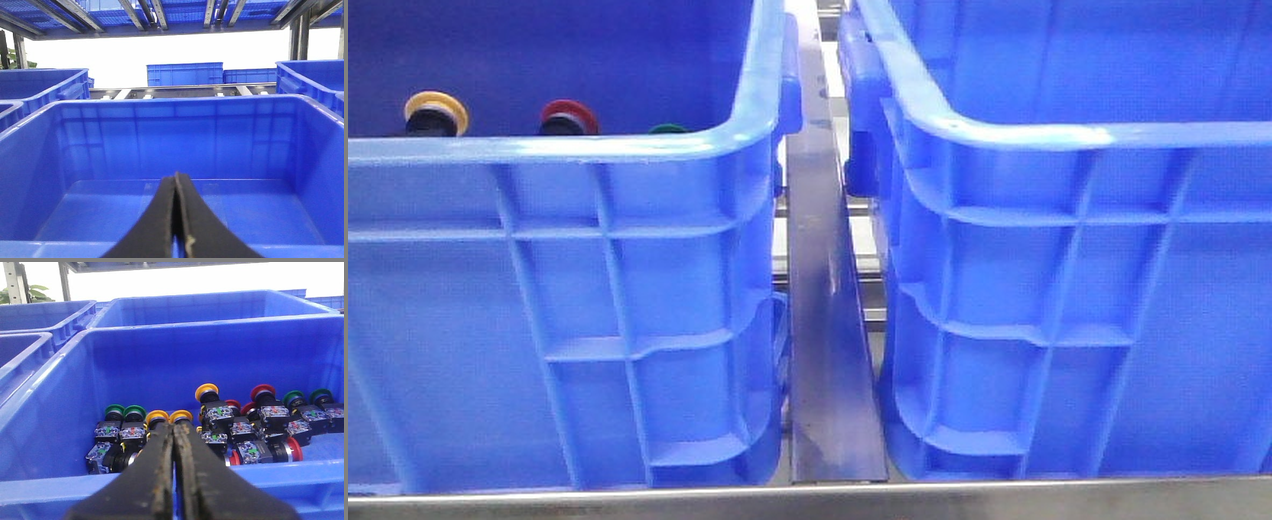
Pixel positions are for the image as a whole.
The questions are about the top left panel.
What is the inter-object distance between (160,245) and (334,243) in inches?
13.99

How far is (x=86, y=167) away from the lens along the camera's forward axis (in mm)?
500

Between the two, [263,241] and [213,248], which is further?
[263,241]

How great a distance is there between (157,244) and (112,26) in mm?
2132

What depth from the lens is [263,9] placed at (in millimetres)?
1775

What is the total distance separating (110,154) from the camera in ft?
1.601

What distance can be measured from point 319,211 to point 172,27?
184.2 cm

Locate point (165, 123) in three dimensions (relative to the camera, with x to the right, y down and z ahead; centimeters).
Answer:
(-0.8, 0.1, 45.7)

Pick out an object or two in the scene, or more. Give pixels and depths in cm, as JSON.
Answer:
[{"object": "box", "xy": [172, 161], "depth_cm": 48.5}]

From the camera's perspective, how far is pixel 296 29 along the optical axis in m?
1.794

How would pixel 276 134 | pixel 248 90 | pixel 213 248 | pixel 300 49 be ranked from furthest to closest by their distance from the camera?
pixel 300 49
pixel 248 90
pixel 276 134
pixel 213 248

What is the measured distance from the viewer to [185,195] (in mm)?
93

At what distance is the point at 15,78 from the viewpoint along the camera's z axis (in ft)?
2.591

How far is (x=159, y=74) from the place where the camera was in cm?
148.8

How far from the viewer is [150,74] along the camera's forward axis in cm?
149.0

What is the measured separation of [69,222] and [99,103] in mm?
194

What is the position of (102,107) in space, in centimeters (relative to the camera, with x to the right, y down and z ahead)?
(-11.7, -2.6, 45.5)

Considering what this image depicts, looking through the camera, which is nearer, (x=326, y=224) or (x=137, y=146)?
(x=326, y=224)
